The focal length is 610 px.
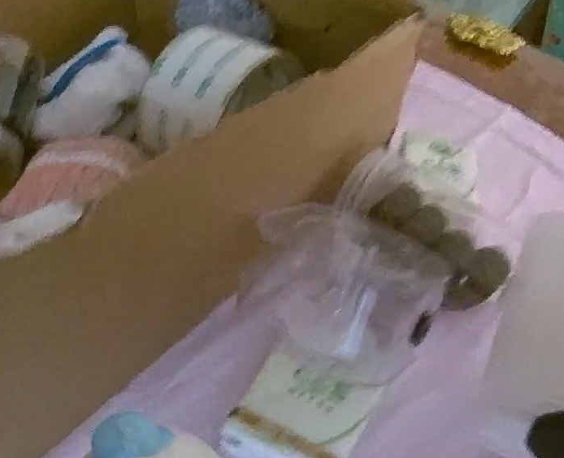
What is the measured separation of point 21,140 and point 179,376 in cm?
15.6

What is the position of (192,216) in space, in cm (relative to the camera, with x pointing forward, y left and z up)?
(19.8, 2.9, 0.4)

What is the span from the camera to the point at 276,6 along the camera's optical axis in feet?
1.139

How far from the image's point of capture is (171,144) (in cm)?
28.4

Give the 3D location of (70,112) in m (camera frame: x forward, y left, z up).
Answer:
(0.314, 0.112, 0.067)

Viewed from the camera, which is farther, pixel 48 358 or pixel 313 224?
pixel 313 224

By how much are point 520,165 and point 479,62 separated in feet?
0.516

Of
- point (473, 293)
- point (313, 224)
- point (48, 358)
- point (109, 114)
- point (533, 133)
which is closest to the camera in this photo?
point (48, 358)

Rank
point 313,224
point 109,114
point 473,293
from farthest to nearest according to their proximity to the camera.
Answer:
point 109,114, point 473,293, point 313,224

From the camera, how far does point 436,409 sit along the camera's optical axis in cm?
24.4

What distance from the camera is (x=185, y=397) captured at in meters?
0.230

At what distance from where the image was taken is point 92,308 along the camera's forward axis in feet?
0.584

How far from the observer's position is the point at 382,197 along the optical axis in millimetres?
278

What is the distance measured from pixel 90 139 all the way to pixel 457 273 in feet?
0.620

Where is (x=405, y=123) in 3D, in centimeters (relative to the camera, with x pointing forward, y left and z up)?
(40.1, -8.5, 7.3)

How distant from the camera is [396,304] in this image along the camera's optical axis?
7.95 inches

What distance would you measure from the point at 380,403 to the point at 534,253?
89 mm

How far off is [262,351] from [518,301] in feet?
0.362

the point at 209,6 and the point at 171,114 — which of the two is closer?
the point at 171,114

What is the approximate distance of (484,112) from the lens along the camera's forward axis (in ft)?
1.417

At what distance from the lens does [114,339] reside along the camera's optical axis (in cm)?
20.0

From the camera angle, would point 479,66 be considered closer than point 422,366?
No

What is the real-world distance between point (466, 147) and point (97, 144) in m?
0.237
